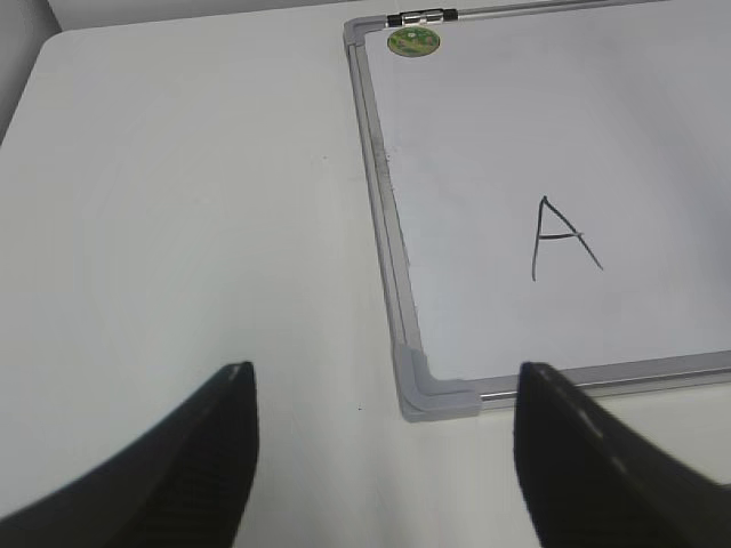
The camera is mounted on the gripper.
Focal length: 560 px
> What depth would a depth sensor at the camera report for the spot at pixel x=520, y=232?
427 mm
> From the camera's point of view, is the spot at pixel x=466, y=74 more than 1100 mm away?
Nope
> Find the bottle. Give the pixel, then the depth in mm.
Not in the image
